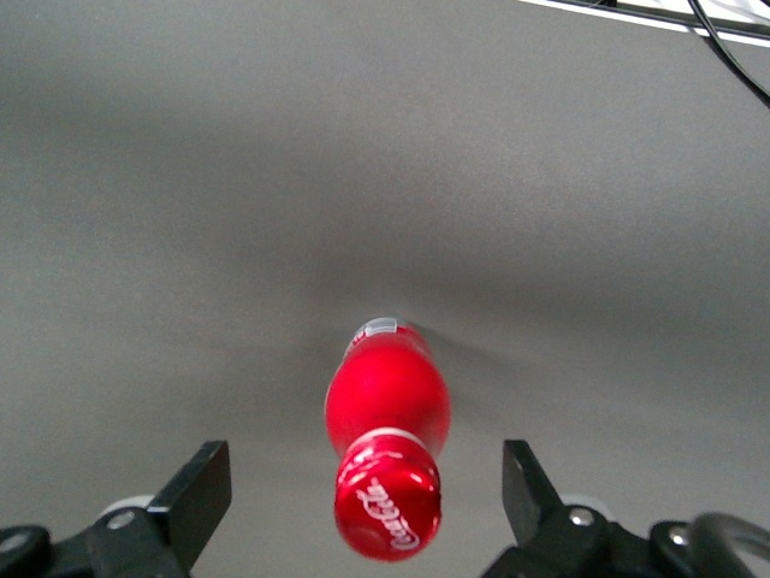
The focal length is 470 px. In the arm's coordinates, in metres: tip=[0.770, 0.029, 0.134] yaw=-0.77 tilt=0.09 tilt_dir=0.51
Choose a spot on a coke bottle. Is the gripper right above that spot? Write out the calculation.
Coke bottle: at (388, 452)
Where the gripper would land: (361, 449)
Error right in the picture ≈ 0.009 m
Error up in the picture ≈ 0.011 m
Picture right, in the arm's axes = (cos(yaw), sin(yaw)) = (cos(-0.77), sin(-0.77)) = (0.718, -0.696)
Picture up, in the arm's axes = (-sin(yaw), cos(yaw)) = (0.696, 0.718)
Move = error right × picture right + error up × picture up = 0.009 × (0.718, -0.696) + 0.011 × (0.696, 0.718) = (0.014, 0.002) m
New position = tip + move = (0.770, 0.029) + (0.014, 0.002) = (0.784, 0.031) m
Length of the move = √(0.014² + 0.002²) = 0.014 m
Lined up (within 0.02 m)? 0.014 < 0.02, so yes
